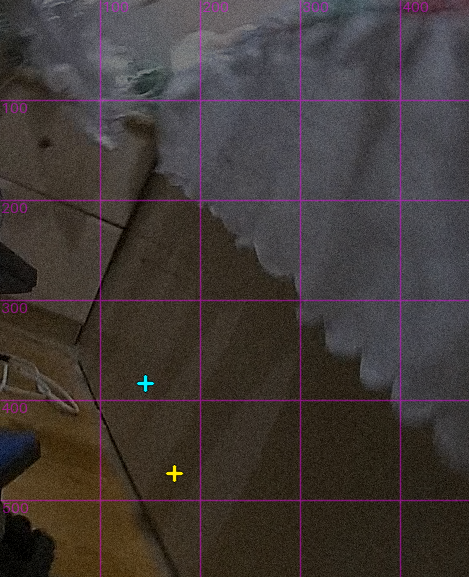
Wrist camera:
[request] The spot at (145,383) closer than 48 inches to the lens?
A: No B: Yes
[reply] B
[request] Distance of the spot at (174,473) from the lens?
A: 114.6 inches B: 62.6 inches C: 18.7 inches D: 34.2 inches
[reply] C
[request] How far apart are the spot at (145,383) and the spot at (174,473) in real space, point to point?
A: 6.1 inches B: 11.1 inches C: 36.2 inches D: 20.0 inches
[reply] A
